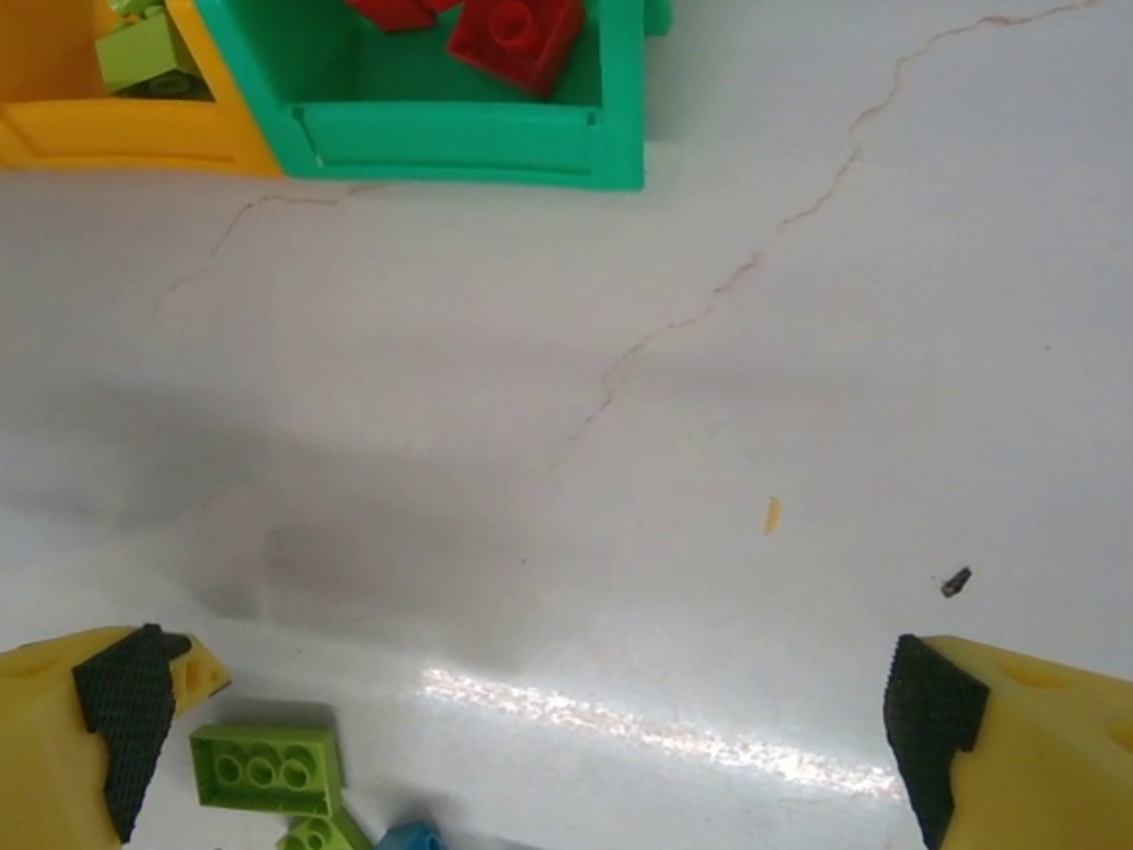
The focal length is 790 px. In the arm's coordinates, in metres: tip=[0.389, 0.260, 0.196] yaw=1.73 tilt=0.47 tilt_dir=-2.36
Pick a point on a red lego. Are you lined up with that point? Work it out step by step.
Red lego: pixel (518, 29)
Where the gripper would land: (676, 443)
Error right in the picture ≈ -0.049 m
Error up in the picture ≈ 0.131 m
Picture right, in the arm's axes = (cos(yaw), sin(yaw)) = (cos(1.73), sin(1.73)) = (-0.159, 0.987)
Picture up, in the arm's axes = (-sin(yaw), cos(yaw)) = (-0.987, -0.159)
Move = error right * picture right + error up * picture up = -0.049 * (-0.159, 0.987) + 0.131 * (-0.987, -0.159) = (-0.122, -0.069) m
Target = tip + move = (0.389, 0.260) + (-0.122, -0.069) = (0.267, 0.191) m
Distance to move = sqrt((-0.122)^2 + (-0.069)^2) = 0.140 m
Lined up (within 0.02 m)? 0.140 >= 0.02, so no
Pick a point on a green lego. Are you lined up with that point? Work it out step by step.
Green lego: pixel (248, 769)
Where the gripper would land: (676, 443)
Error right in the picture ≈ -0.167 m
Error up in the picture ≈ -0.142 m
Picture right, in the arm's axes = (cos(yaw), sin(yaw)) = (cos(1.73), sin(1.73)) = (-0.159, 0.987)
Picture up, in the arm's axes = (-sin(yaw), cos(yaw)) = (-0.987, -0.159)
Move = error right * picture right + error up * picture up = -0.167 * (-0.159, 0.987) + (-0.142) * (-0.987, -0.159) = (0.167, -0.142) m
Target = tip + move = (0.389, 0.260) + (0.167, -0.142) = (0.556, 0.118) m
Distance to move = sqrt(0.167^2 + (-0.142)^2) = 0.219 m
Lined up (within 0.02 m)? 0.219 >= 0.02, so no
